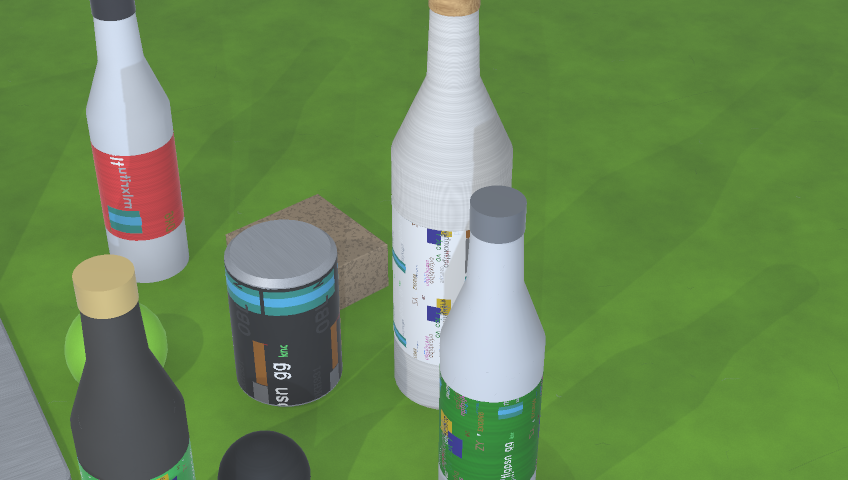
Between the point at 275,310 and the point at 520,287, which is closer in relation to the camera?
the point at 520,287

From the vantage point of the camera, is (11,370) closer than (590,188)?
Yes

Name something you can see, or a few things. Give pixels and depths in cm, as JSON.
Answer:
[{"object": "bottle", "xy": [134, 149], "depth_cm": 95.3}]

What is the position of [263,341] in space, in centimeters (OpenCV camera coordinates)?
(-10.5, 6.7, 87.4)

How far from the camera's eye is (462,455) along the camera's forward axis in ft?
2.556

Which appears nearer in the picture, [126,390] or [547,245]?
[126,390]

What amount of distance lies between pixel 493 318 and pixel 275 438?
171 millimetres

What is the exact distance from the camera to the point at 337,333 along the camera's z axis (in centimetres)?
90.3

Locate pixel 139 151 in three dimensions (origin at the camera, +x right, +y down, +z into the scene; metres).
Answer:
(-0.204, -0.063, 0.956)

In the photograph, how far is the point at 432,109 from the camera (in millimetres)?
794

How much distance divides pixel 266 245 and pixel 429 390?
147mm

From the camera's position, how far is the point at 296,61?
131.0cm

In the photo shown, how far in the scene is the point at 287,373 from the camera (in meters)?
0.889

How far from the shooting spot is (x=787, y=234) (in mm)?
1076

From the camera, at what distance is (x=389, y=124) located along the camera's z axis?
1214 mm

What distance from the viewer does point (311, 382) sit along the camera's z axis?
35.42 inches

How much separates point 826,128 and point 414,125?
0.550 m

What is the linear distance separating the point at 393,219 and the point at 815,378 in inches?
12.81
